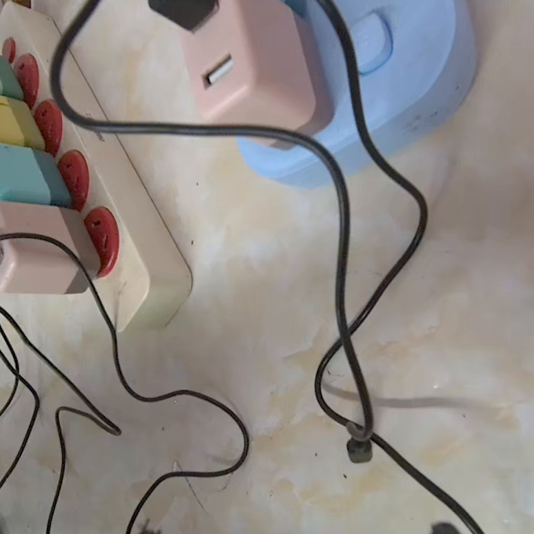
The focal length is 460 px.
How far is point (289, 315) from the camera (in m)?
0.22
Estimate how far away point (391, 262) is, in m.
0.19
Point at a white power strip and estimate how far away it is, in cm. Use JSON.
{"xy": [144, 288], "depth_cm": 24.2}
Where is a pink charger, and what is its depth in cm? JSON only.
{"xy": [250, 53], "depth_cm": 13.7}
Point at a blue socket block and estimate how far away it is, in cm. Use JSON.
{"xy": [16, 174], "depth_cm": 25.0}
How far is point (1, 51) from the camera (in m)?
0.33
